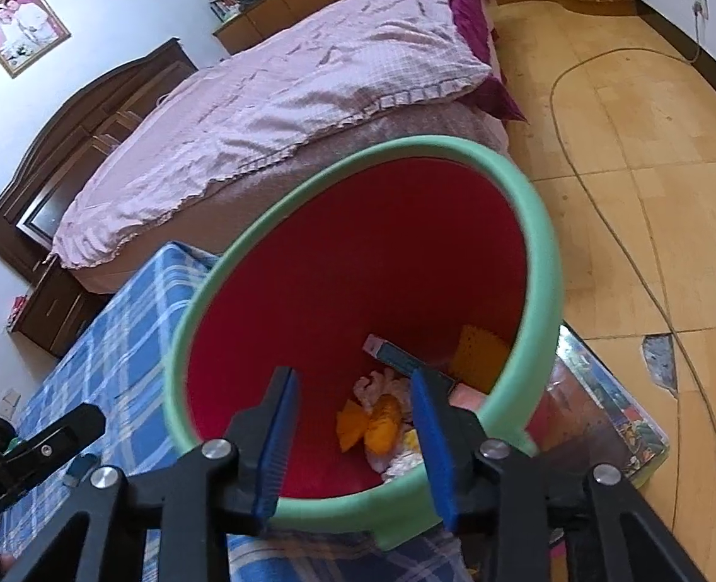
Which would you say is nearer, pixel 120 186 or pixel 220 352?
pixel 220 352

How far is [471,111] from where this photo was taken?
0.59m

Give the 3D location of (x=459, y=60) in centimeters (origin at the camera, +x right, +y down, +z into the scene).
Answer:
(16.4, -36.9, 52.7)

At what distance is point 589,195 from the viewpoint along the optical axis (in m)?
0.85

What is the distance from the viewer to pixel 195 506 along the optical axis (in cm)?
6.0

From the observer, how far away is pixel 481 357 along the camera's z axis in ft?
1.25

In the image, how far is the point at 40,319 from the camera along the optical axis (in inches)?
54.96

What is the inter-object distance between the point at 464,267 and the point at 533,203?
0.508ft

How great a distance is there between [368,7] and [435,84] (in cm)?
95.2

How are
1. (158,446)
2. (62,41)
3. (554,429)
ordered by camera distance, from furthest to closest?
1. (62,41)
2. (554,429)
3. (158,446)

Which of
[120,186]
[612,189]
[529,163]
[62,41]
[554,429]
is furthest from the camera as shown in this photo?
[62,41]

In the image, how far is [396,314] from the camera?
1.240 ft

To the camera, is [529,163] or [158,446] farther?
[529,163]

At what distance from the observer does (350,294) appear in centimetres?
34.8

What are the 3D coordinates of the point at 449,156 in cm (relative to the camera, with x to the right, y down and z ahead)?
(5.6, -8.1, 21.9)

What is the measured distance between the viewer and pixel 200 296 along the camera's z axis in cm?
27.1

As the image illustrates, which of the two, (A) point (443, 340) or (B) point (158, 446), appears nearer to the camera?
(B) point (158, 446)

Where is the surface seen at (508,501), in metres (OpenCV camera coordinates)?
(0.029, 0.040, 0.062)

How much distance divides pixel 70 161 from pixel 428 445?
2.52 metres

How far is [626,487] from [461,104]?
0.64 meters

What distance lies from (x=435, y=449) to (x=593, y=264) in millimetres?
830

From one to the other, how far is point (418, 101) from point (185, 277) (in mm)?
435

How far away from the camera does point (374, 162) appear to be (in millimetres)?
267
